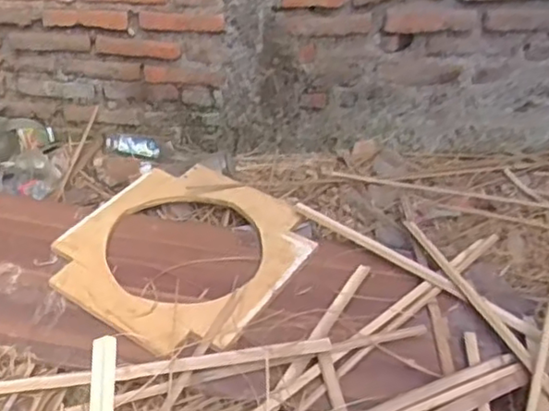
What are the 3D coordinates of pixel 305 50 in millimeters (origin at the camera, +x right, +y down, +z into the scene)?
(65, -362, 1554)

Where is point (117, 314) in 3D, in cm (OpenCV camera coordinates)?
(-29.7, 20.7, 115.2)

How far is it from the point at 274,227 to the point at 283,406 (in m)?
0.42

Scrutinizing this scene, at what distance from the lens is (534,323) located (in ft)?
3.86

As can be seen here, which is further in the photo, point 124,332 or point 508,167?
point 508,167

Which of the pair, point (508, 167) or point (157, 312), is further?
point (508, 167)

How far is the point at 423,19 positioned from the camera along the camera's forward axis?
5.119 ft

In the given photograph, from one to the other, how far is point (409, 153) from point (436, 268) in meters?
0.53

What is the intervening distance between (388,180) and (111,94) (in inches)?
28.53

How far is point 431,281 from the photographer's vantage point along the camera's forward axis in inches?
49.02

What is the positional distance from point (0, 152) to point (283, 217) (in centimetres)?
75.8

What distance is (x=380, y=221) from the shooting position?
1465 millimetres

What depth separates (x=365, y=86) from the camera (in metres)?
1.61

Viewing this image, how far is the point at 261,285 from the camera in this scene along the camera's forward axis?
4.009 feet

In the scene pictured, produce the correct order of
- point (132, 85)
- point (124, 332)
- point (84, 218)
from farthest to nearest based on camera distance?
1. point (132, 85)
2. point (84, 218)
3. point (124, 332)

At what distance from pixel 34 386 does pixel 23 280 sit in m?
0.25

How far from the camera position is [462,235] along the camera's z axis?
57.01 inches

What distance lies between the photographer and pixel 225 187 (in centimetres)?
142.7

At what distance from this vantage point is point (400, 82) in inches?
63.35

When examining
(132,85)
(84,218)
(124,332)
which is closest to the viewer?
(124,332)

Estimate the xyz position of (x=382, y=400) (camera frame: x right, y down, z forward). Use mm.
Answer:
(171, 319, 1040)

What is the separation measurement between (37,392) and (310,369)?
478 mm
